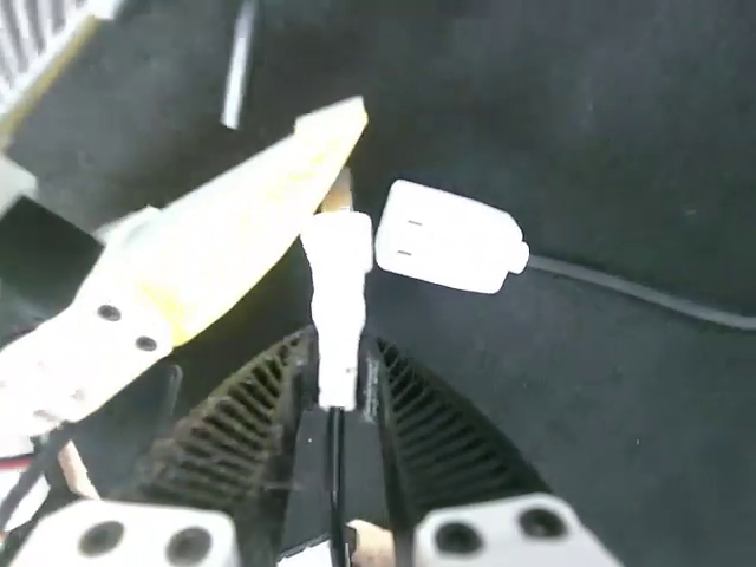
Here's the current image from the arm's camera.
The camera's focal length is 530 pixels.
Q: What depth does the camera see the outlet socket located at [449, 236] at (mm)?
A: 190 millimeters or so.
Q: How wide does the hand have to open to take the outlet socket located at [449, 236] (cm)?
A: Somewhere near 3.3 centimeters.
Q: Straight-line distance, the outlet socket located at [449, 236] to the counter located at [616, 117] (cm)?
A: Roughly 7.1 centimeters.
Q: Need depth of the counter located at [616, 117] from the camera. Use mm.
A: Close to 188 millimeters.
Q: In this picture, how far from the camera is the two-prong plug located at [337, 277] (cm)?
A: 12.6 centimeters or so.
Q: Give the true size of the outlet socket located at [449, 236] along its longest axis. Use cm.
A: That's around 5.6 centimeters.
